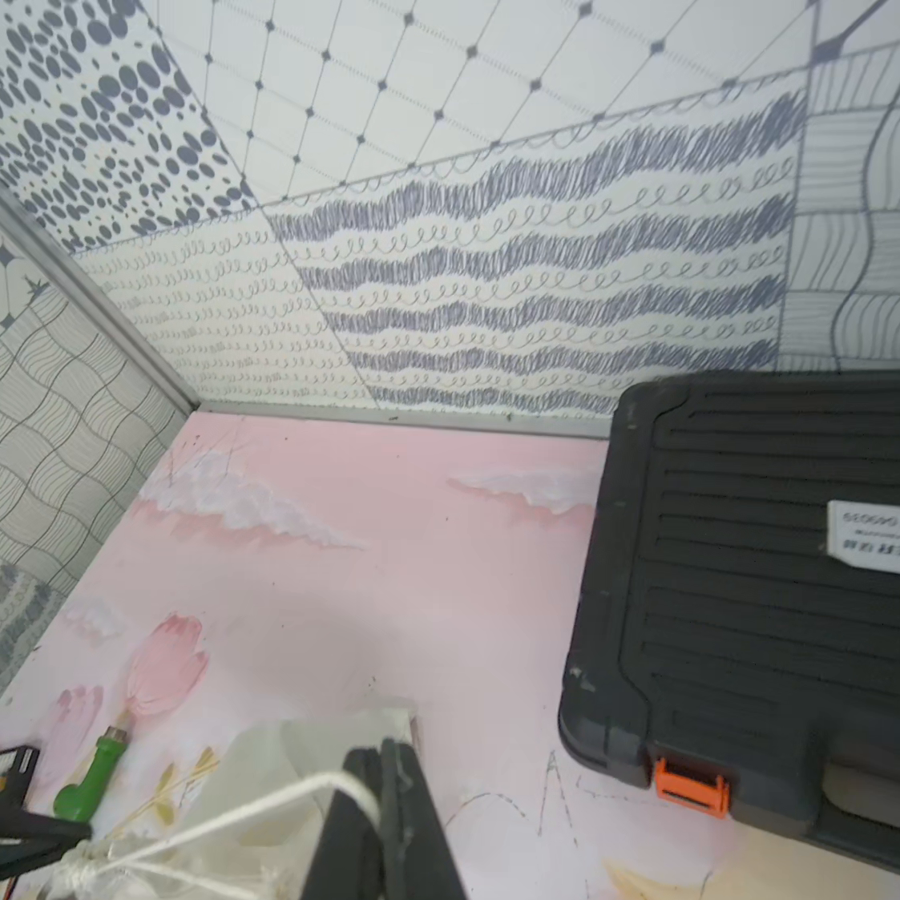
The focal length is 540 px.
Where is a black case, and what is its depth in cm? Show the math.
Position in the image: (860, 683)
Edges: (853, 373), (853, 857)
Span in pixels = 857 − 373 = 484 px
Real span ≈ 27.0 cm
Depth = focal length × real span ÷ span in pixels = 540 × 27.0 ÷ 484 = 30.1 cm
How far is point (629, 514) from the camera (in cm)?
37.8
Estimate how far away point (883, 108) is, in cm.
27.8
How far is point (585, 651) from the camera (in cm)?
34.0
